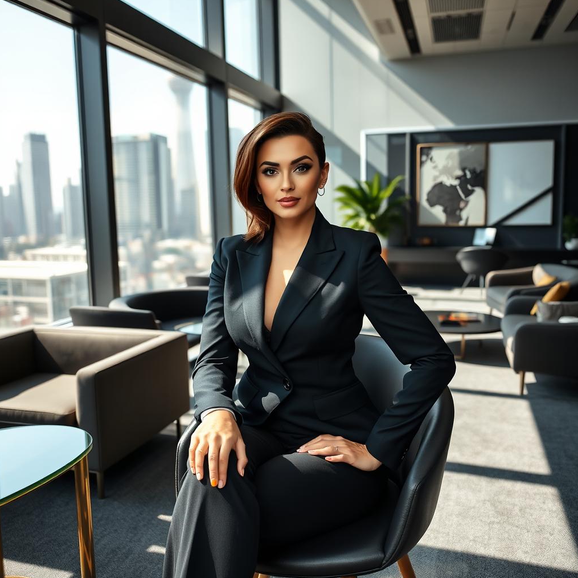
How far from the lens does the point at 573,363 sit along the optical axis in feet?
12.5

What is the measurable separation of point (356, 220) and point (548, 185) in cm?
317

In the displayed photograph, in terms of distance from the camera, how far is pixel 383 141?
9.89m

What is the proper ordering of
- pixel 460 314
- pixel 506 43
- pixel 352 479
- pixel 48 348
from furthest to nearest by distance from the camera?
pixel 506 43 > pixel 460 314 > pixel 48 348 > pixel 352 479

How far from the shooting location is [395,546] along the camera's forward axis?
4.27 feet

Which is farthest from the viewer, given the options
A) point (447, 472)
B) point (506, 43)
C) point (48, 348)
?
point (506, 43)

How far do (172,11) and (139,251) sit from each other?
2698mm

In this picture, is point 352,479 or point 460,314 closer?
point 352,479

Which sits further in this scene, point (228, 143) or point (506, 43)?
point (506, 43)

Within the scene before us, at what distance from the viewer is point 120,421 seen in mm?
2714

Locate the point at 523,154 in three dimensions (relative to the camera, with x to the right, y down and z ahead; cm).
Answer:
(386, -221, 936)

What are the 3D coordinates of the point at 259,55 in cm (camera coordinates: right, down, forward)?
(-47, -375, 914)

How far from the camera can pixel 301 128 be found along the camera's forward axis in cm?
151

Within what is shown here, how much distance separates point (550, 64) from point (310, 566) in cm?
974

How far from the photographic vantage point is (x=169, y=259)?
6207 mm

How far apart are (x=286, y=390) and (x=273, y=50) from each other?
8812 millimetres

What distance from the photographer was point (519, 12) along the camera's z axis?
7.50 meters

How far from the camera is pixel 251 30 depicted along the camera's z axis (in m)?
8.71

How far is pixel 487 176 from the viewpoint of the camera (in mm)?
9535

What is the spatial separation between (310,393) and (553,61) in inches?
372

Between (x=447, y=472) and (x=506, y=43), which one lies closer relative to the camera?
(x=447, y=472)

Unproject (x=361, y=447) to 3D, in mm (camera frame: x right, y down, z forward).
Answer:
(182, 396, 1418)

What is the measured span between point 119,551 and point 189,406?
1.18 meters
